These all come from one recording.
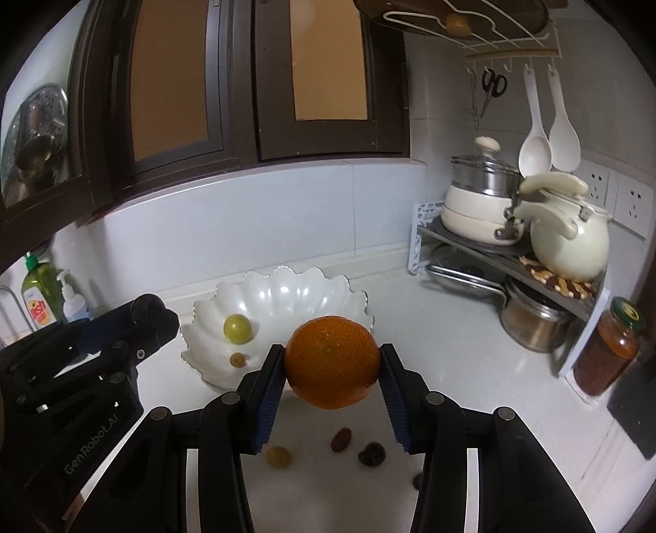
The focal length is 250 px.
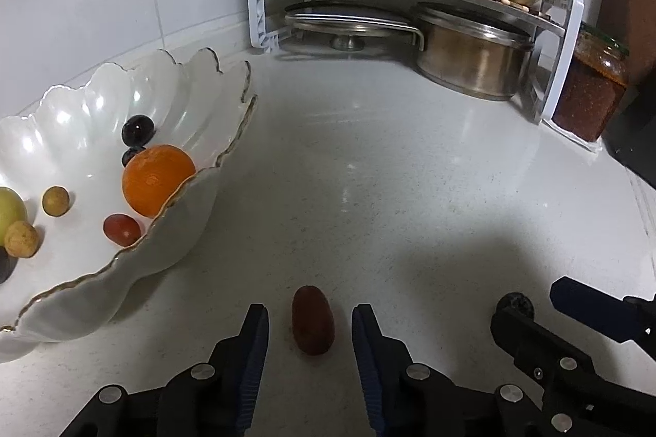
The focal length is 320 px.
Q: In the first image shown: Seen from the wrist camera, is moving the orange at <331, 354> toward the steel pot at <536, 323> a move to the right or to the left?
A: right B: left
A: A
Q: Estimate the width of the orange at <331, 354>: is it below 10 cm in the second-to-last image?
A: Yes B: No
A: A
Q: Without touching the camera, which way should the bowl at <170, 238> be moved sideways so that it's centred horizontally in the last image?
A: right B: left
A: A
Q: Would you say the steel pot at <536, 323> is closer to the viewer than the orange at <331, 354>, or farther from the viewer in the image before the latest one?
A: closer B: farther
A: B
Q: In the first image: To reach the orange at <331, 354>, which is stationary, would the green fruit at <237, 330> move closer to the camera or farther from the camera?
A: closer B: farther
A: A
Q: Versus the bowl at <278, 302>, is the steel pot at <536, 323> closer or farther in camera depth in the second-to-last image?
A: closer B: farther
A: A
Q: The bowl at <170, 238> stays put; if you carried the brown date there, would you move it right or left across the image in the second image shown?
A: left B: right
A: A
